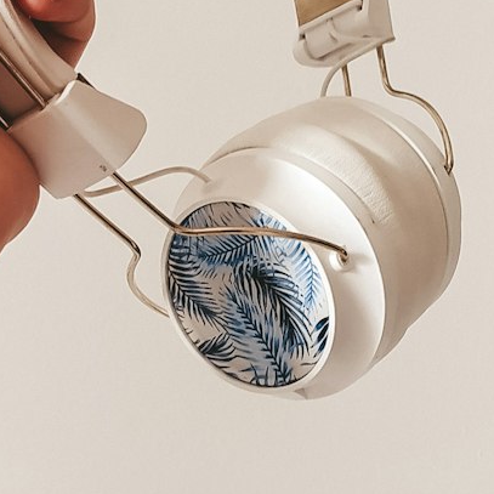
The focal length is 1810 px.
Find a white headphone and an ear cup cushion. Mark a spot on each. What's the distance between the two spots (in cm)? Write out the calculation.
White headphone: pixel (287, 180), depth ≈ 44.1 cm
Ear cup cushion: pixel (379, 193), depth ≈ 43.8 cm
Offset across the image ≈ 2.3 cm
Depth offset = 44.1 - 43.8 = 0.3 cm
Straight-line distance = √(offset across the image² + depth offset²) = √(2.3² + 0.3²) = 2.3 cm
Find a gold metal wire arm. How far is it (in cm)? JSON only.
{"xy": [196, 232], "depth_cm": 44.9}
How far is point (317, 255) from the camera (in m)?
0.435
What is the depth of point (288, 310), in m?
0.447
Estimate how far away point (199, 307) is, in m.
0.462
